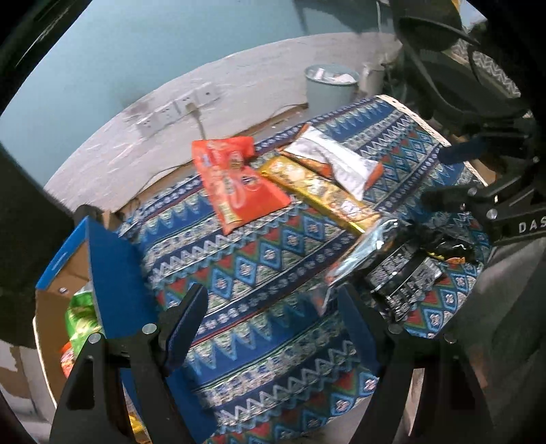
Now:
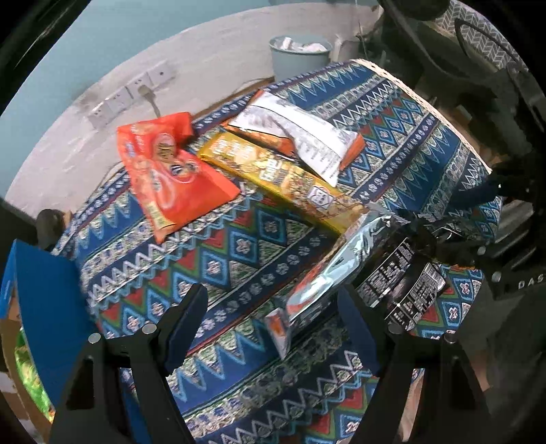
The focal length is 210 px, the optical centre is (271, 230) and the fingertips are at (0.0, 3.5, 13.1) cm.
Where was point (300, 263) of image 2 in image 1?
[334, 255]
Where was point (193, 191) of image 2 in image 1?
[257, 197]
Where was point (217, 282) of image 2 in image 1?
[272, 265]
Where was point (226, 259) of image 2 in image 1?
[279, 249]
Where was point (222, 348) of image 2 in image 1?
[271, 314]
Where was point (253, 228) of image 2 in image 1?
[300, 228]
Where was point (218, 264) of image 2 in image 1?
[273, 252]
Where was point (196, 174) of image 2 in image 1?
[260, 185]
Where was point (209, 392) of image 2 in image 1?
[256, 352]
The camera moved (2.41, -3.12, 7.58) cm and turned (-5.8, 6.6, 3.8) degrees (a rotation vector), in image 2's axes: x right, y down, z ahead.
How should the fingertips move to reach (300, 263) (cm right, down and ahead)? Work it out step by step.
Match in image 1: (334, 255)
Lens distortion: small
With the camera's turn undone = (334, 255) rotated by (5.8, -6.6, -3.8) degrees = (309, 230)
Parallax in y = 230 - 263 = -33 px
Pixels from centre = 230 - 230 = 0 px
Depth = (focal length * move down - pixels from centre * move ahead) / parallax = (210 * (-3.12) - 0 * 7.58) / (-33) = (-655.2 - 0) / (-33) = -655.2 / (-33) = 19.9 cm
Right of the camera = (x - centre x) * depth / focal length = (300 - 271) * 19.9 / 210 = 2.7 cm
Down from the camera = (y - centre y) * depth / focal length = (263 - 230) * 19.9 / 210 = 3.1 cm
Offset = (right, down, depth) - fingertips = (2.7, 3.1, 19.9) - (0.0, 3.5, 13.1) = (2.7, -0.4, 6.8) cm
Between the fingers? no
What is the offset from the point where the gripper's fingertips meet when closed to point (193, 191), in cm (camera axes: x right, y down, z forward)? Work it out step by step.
Match in image 1: (257, 197)
Lens distortion: too large to triangulate
Depth ≈ 19.7 cm
Right of the camera ≈ -7.8 cm
Down from the camera ≈ -3.9 cm
Offset = (right, down, depth) - fingertips = (-7.8, -3.9, 19.7) - (0.0, 3.5, 13.1) = (-7.8, -7.4, 6.6) cm
Between the fingers? no
